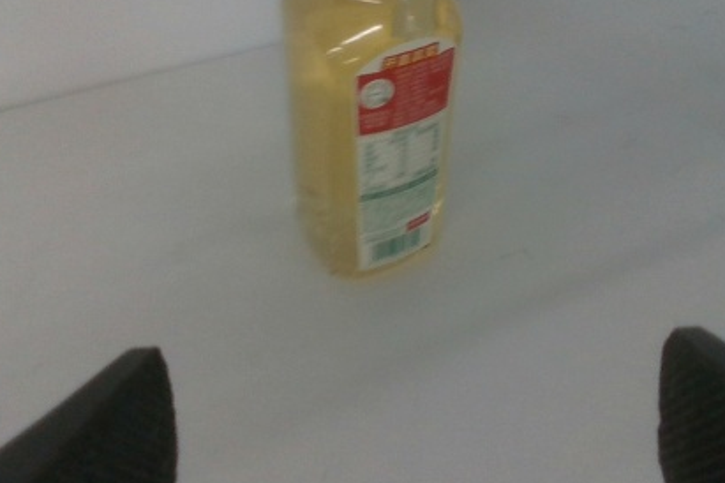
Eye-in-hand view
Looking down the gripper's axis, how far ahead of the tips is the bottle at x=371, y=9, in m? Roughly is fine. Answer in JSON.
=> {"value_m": 0.19}
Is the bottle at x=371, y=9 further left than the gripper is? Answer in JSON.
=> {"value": true}
